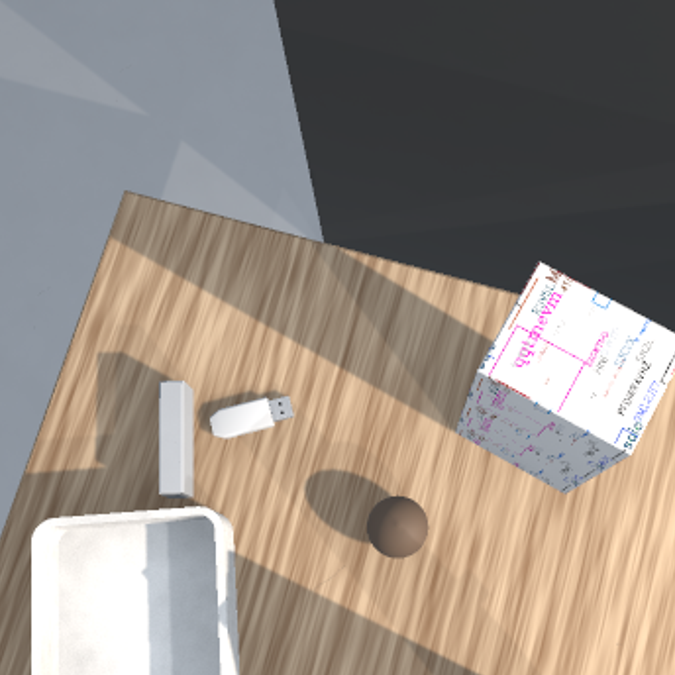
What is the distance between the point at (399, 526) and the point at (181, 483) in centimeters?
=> 11.8cm
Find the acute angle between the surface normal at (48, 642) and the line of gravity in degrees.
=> 88 degrees
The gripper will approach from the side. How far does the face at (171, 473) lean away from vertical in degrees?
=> 89 degrees
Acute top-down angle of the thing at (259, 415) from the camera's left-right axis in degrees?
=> 14 degrees
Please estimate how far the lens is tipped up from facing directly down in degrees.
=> 15 degrees
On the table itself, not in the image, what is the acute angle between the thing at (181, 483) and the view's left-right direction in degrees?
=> 88 degrees
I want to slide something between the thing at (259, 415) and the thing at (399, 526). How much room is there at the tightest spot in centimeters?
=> 7.0cm
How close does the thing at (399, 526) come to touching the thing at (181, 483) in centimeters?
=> 9.9cm
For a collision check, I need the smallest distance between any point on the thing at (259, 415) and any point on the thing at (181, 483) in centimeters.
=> 1.0cm
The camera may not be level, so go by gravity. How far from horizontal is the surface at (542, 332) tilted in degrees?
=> 0 degrees
